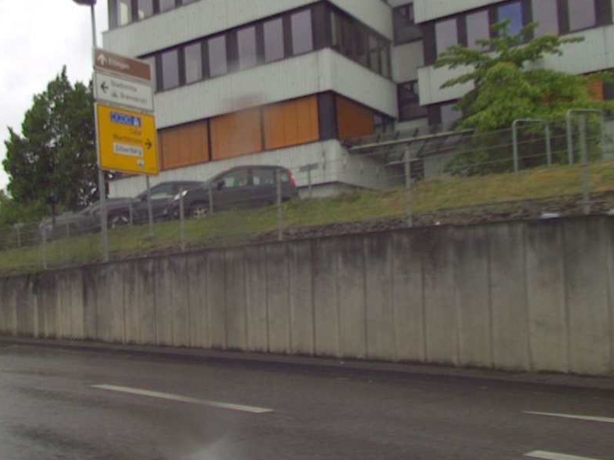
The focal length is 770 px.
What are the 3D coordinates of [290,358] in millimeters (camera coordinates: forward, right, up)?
(13053, -301, -2098)

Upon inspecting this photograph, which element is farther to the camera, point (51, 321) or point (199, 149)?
point (199, 149)

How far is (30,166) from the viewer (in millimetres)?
36413

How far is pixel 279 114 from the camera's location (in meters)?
28.7

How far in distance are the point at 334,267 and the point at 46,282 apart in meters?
8.43

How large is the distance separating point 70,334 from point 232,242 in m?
5.03

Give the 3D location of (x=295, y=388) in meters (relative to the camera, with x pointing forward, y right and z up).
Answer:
(13.04, -0.21, -2.59)

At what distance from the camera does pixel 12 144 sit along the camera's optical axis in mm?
36816

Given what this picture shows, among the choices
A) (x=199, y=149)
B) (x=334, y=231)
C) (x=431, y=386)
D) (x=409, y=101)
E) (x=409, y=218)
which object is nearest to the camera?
(x=431, y=386)

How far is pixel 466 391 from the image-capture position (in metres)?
10.9

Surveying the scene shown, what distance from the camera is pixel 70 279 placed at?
17218 mm

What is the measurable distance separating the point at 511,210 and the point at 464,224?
2.07 feet

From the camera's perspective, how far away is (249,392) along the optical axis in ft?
44.5

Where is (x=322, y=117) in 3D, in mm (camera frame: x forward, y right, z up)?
(28055, 455, 3889)

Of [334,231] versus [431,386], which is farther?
[334,231]

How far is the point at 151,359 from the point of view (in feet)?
47.3

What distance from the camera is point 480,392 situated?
1065 cm

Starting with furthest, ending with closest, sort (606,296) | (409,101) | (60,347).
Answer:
(409,101) > (60,347) > (606,296)

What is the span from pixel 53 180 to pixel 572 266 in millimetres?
28517

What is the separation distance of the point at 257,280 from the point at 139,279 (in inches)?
128

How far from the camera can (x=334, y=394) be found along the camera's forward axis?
12.5 m

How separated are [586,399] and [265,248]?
5810mm

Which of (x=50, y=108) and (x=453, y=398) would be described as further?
(x=50, y=108)
